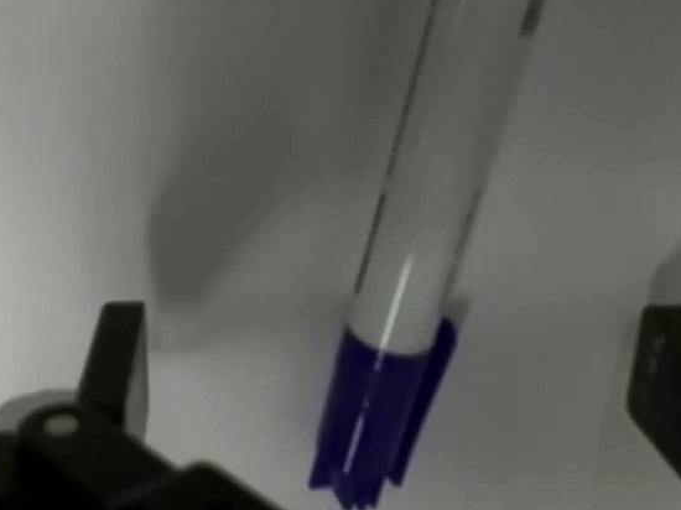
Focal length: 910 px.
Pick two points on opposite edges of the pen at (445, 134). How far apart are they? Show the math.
Real size ≈ 1.7 cm
Edge pixels: (402, 122), (497, 149)
Size in pixels = √((497 - 402)² + (149 - 122)²) = 99 px
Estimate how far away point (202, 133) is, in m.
0.15
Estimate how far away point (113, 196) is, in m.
0.16
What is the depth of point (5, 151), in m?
0.16
